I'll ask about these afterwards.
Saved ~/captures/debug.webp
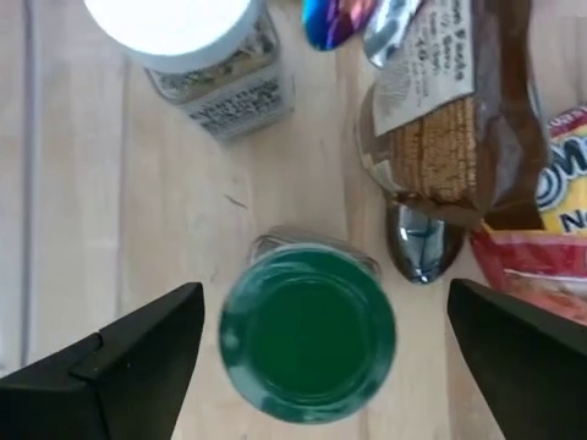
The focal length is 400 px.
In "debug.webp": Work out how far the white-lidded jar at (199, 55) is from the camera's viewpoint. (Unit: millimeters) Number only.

98

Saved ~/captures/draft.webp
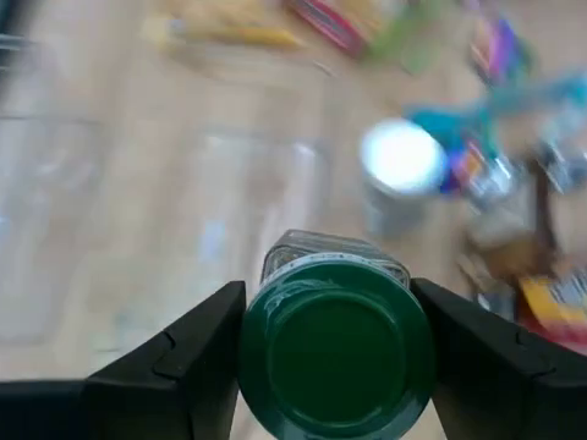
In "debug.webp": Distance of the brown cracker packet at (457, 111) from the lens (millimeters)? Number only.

102

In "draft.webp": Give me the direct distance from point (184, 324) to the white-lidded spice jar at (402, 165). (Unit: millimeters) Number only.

195

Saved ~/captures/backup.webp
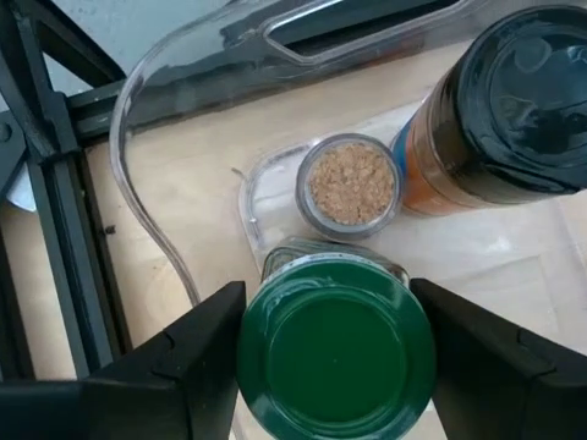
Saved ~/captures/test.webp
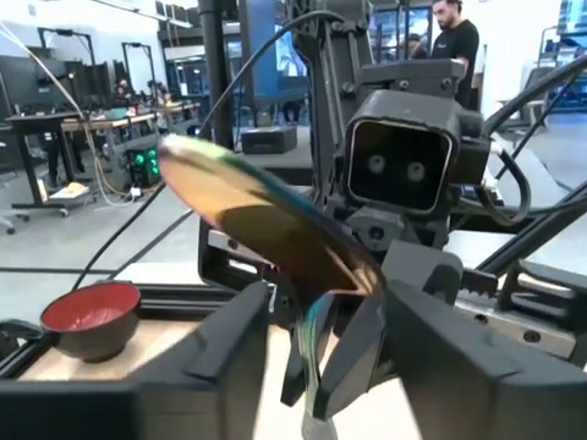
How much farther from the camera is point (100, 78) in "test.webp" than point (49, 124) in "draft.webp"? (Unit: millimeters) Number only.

4036

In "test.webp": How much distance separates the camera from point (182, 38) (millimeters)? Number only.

5217

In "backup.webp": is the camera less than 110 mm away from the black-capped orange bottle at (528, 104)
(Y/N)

Y.

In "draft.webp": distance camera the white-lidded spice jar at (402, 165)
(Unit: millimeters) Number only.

242

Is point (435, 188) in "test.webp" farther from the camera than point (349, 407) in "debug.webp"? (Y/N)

Y.

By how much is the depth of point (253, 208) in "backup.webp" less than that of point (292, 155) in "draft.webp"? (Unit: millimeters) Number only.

173

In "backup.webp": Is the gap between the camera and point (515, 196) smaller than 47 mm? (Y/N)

N.

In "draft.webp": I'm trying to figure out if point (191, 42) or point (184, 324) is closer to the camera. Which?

point (184, 324)

